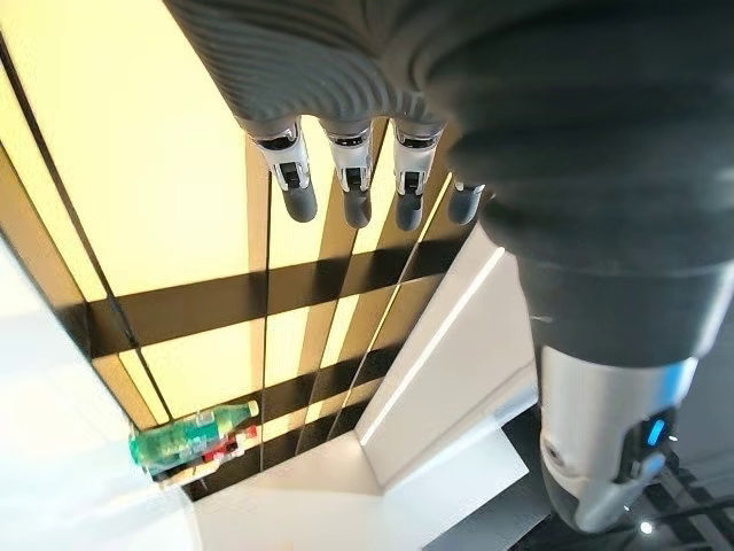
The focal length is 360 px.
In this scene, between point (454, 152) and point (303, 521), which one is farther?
point (303, 521)

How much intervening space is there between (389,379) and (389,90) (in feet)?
3.687

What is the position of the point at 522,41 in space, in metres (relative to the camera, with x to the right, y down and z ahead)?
(0.019, -0.033, 0.047)

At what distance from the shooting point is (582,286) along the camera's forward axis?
6.4 cm

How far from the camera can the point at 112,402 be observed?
62.0 centimetres

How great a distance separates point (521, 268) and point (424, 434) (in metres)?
1.042

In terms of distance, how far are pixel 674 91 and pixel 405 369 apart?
1.039 metres

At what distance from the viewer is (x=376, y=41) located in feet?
0.210

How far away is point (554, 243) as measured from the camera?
0.061 m

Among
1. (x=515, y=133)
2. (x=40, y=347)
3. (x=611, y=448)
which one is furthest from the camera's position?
(x=40, y=347)

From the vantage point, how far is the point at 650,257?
0.179 ft

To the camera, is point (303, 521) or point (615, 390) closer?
point (615, 390)

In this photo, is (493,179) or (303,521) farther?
(303,521)

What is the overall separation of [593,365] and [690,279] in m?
0.022

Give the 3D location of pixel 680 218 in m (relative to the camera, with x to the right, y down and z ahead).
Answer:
(0.044, -0.011, 0.051)

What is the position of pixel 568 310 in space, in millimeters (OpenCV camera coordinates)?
(36, 3, 68)

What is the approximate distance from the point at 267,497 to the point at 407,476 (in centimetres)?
52.5

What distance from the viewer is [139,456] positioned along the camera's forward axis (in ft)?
2.002

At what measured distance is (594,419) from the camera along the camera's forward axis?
0.078m

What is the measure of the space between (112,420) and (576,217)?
75.3 cm

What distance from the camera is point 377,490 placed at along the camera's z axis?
4.651 feet

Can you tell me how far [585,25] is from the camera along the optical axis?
0.043 meters

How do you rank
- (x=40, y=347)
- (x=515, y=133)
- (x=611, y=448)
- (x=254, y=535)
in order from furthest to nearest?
(x=254, y=535) → (x=40, y=347) → (x=611, y=448) → (x=515, y=133)
